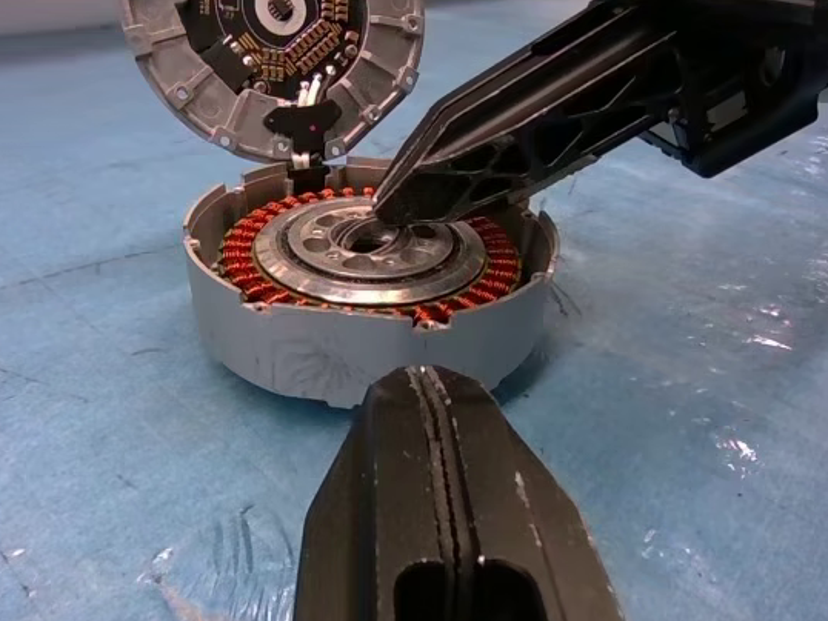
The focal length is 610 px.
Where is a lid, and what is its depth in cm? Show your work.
Pixel: (280, 57)
Edge pixels: (137, 62), (417, 62)
Span in the image = 417 - 137 = 280 px
Actual span ≈ 8.2 cm
Depth = focal length * actual span / span in the image = 610 * 8.2 / 280 = 17.9 cm
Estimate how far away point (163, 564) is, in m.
0.110
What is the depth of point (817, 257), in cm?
22.2
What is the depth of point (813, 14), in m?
0.101
